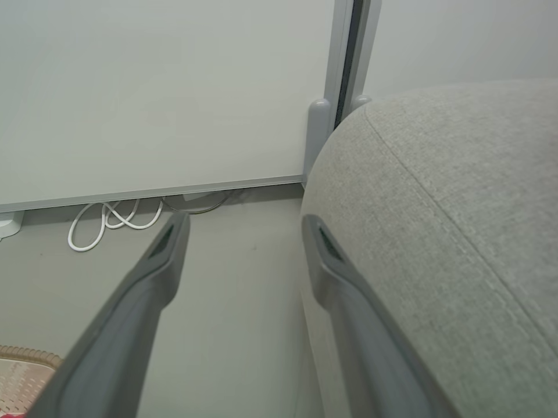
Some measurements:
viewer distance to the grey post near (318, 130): 552 mm
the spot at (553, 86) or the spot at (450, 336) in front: the spot at (450, 336)
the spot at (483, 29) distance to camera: 489 mm
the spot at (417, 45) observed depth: 490 mm
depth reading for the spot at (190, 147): 523 mm
